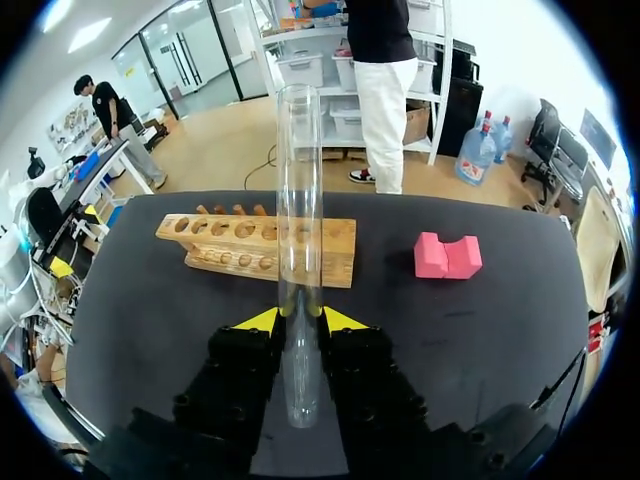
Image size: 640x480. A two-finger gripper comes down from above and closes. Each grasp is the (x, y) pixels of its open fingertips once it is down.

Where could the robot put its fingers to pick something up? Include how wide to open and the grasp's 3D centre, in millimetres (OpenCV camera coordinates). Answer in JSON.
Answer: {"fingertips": [[441, 240], [446, 284]], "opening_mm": 62, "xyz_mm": [171, 35, 223]}

